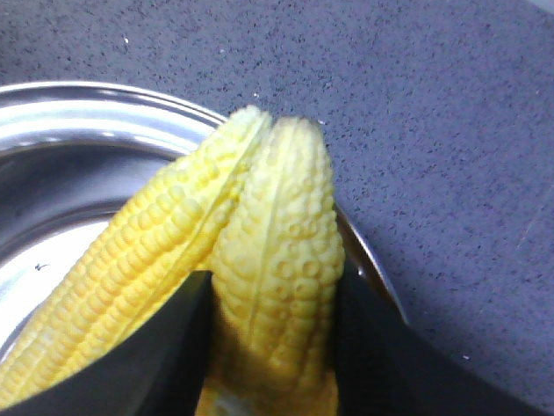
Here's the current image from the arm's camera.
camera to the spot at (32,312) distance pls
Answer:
It's about 216 mm away.
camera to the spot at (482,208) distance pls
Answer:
It's about 306 mm away.
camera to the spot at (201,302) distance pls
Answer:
It's about 98 mm away.
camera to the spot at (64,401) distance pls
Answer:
It's about 61 mm away.
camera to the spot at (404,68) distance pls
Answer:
It's about 341 mm away.
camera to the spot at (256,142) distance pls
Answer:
It's about 139 mm away.
